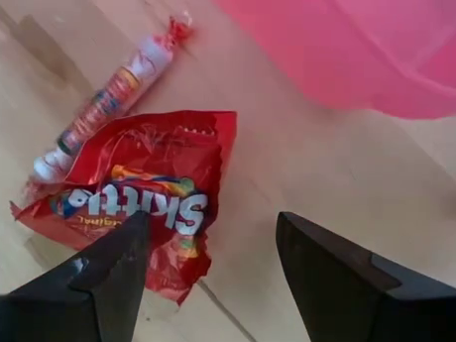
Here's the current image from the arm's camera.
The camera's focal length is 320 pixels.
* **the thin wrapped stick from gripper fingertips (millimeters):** 62
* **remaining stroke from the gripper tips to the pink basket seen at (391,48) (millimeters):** 19
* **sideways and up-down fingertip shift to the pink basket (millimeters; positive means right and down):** (56, -58)
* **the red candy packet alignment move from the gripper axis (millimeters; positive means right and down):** (-26, -11)
